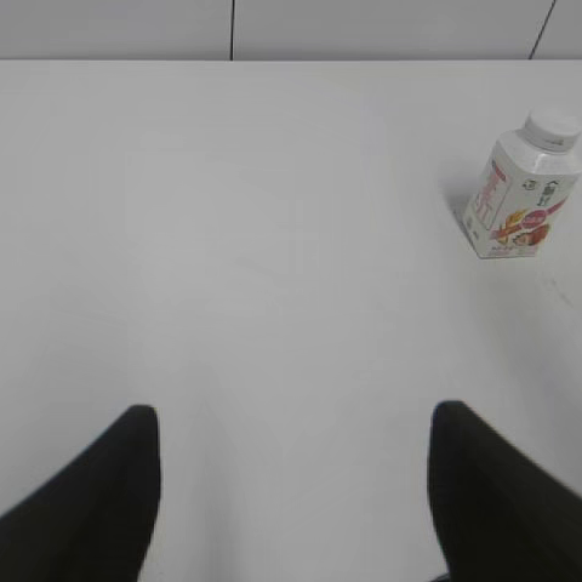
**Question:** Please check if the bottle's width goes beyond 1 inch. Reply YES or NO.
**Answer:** YES

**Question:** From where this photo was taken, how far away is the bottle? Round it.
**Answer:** Around 18 inches

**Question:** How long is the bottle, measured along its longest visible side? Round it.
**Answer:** Around 5 inches

